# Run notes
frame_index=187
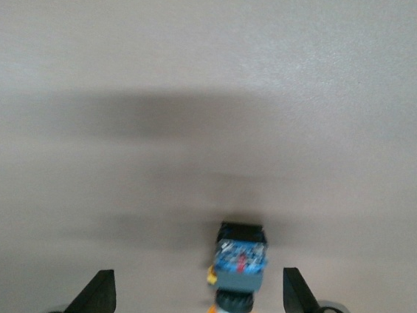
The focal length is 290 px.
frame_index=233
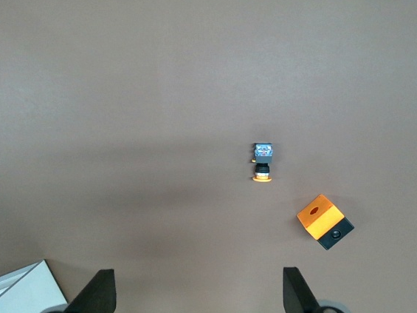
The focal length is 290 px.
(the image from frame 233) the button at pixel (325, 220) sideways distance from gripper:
21.9 cm to the right
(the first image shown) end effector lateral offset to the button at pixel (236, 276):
2.4 cm to the right
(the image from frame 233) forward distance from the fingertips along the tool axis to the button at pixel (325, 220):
37.3 cm
